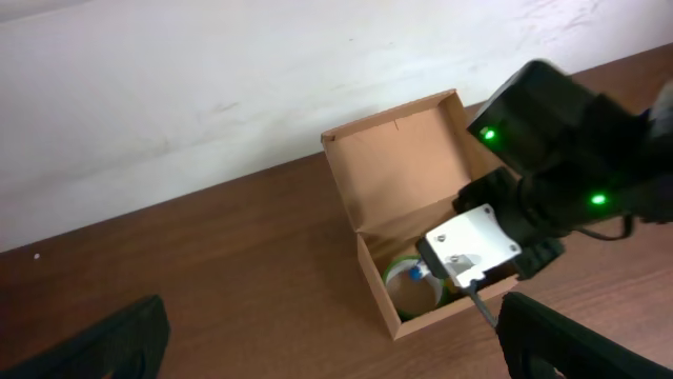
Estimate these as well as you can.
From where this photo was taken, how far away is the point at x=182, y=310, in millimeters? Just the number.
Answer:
540
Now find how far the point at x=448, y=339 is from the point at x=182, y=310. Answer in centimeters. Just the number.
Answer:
40.9
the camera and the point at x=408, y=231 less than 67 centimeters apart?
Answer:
yes
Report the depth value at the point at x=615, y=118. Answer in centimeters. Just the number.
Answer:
22.6
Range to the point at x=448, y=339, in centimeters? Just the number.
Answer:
48.1
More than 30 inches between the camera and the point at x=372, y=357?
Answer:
no
